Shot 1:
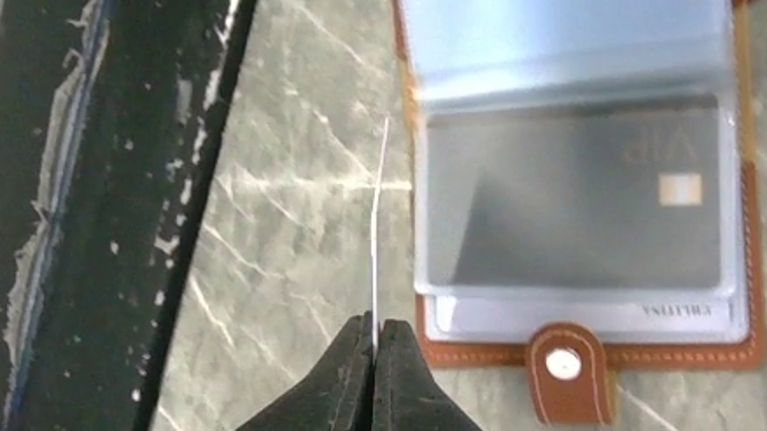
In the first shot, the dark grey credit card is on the right.
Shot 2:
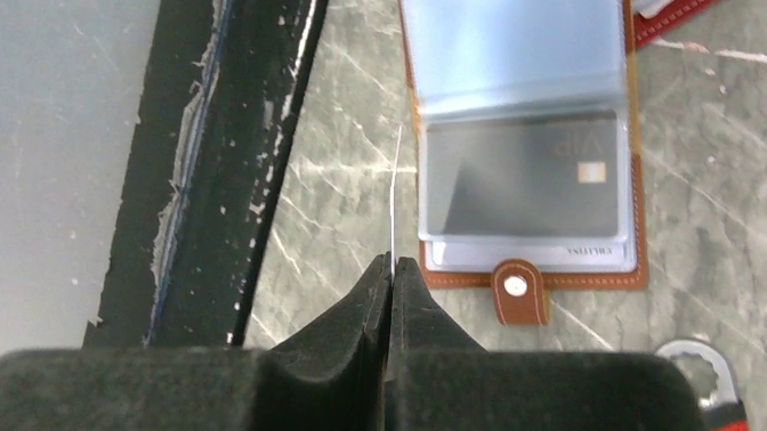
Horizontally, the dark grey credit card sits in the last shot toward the right.
